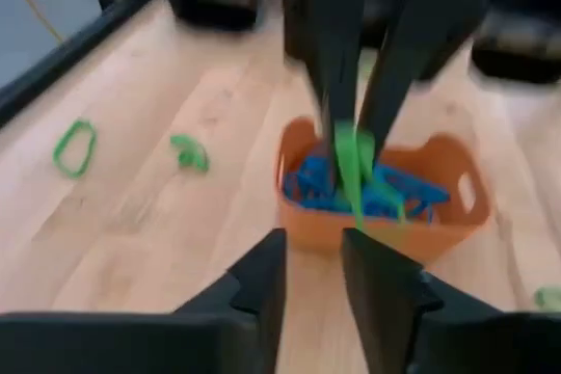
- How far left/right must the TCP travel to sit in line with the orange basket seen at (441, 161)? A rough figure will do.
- Right 5 inches.
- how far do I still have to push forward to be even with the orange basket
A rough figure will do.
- Approximately 7 inches.
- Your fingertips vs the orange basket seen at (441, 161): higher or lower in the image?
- Lower.
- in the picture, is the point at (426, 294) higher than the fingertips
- No.
